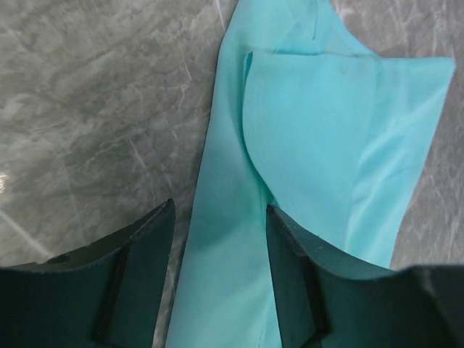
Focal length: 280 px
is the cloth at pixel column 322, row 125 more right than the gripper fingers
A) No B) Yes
B
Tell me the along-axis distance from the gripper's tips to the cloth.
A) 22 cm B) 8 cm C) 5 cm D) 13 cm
B
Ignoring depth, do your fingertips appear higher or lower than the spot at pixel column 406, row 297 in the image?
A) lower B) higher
B
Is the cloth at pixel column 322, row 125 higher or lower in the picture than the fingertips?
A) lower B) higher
B
